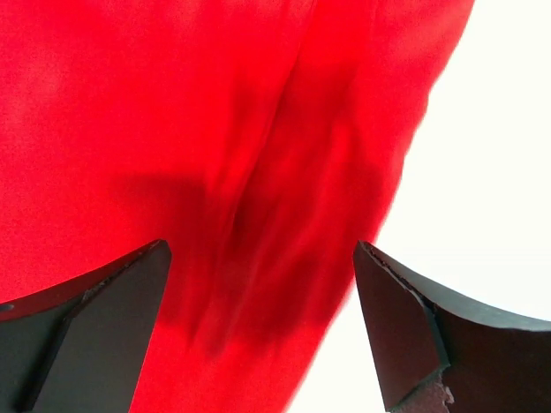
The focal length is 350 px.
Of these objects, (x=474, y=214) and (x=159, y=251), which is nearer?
(x=159, y=251)

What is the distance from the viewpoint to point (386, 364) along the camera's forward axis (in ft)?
0.350

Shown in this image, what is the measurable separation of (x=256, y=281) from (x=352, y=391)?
11.1 centimetres

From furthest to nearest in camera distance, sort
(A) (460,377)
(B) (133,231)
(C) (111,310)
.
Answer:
(B) (133,231) → (C) (111,310) → (A) (460,377)

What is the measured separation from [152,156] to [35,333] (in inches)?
3.99

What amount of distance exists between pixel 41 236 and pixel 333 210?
0.459 ft

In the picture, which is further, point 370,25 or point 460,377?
point 370,25

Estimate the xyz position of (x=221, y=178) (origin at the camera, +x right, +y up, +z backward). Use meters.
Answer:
(-0.025, 0.013, -0.158)

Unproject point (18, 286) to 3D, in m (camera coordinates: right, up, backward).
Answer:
(-0.129, -0.040, -0.172)

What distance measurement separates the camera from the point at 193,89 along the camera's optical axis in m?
0.148

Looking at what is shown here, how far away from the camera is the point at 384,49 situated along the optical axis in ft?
0.461

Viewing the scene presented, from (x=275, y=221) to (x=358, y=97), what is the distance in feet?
0.215

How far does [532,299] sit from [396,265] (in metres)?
0.149

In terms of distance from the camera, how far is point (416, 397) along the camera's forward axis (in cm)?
8.4

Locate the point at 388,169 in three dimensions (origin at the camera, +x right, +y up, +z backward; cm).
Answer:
(5.1, 1.7, -15.7)

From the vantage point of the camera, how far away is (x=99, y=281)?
9.5cm

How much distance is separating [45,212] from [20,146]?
3.1 centimetres

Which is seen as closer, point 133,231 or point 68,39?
point 68,39

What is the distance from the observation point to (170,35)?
142mm

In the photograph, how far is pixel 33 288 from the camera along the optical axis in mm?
172

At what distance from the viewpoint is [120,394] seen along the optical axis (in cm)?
10.3

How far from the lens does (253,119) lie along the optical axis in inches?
5.96

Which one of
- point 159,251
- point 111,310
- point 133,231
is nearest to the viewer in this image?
point 111,310
